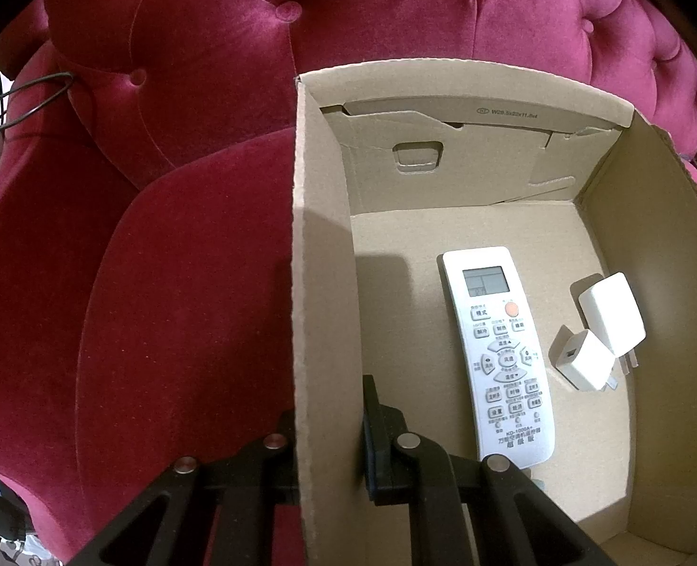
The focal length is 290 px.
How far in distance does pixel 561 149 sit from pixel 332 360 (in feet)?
0.65

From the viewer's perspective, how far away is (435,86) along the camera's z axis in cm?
11.5

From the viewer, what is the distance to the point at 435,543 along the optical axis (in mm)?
40

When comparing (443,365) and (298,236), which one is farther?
(443,365)

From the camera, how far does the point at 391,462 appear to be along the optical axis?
2.80 inches

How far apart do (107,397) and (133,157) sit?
0.30 m

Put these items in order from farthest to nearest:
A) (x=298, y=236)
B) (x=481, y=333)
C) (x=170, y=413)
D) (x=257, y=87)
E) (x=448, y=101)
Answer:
(x=257, y=87) > (x=170, y=413) > (x=481, y=333) > (x=448, y=101) > (x=298, y=236)

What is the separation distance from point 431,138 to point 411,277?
3.47 inches

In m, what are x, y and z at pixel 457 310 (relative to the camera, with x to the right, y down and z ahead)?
(0.061, 0.015, 0.156)

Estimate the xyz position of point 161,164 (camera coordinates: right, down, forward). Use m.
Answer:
(-0.240, -0.162, 0.303)

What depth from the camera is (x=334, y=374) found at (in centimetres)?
7.7

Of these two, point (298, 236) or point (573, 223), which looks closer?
point (298, 236)

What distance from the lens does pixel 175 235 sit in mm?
243

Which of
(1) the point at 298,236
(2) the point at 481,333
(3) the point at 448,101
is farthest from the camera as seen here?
(2) the point at 481,333

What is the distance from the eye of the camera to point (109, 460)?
0.15 meters

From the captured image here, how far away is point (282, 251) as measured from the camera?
8.25 inches

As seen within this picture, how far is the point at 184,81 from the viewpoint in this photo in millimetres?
222

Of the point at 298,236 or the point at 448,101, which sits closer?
the point at 298,236

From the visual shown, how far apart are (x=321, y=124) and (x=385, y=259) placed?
0.329 feet

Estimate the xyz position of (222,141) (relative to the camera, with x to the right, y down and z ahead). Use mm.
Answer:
(-146, -171, 295)

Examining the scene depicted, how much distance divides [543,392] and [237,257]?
226 mm

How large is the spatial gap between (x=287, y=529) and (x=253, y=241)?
0.21 m

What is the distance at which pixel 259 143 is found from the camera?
28.8 centimetres
